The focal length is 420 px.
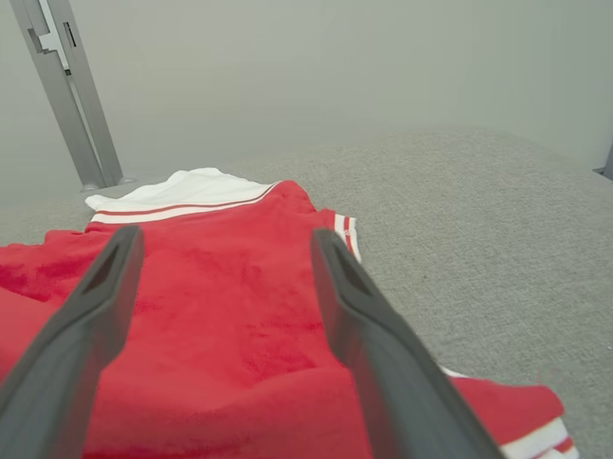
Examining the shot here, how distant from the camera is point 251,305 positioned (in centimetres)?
24.7

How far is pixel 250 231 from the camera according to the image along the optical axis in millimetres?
304

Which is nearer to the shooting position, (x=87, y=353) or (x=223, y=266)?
(x=87, y=353)

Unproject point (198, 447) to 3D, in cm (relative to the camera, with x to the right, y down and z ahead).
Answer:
(-4.3, 8.7, 16.7)

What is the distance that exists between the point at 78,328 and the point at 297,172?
340mm

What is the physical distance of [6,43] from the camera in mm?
525

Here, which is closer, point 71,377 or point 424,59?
point 71,377

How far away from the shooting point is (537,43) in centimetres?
76.8

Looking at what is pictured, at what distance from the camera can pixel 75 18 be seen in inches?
21.20

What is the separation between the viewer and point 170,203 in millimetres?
347

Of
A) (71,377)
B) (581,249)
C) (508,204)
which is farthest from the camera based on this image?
(508,204)

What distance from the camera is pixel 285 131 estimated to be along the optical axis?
2.395 feet

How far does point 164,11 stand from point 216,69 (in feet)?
0.378

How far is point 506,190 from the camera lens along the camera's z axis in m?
0.363

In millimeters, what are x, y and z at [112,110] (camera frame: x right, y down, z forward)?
(-310, -193, 626)

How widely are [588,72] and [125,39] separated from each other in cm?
79.1

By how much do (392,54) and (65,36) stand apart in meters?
0.512

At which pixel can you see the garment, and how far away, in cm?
(220, 308), 24.7 cm
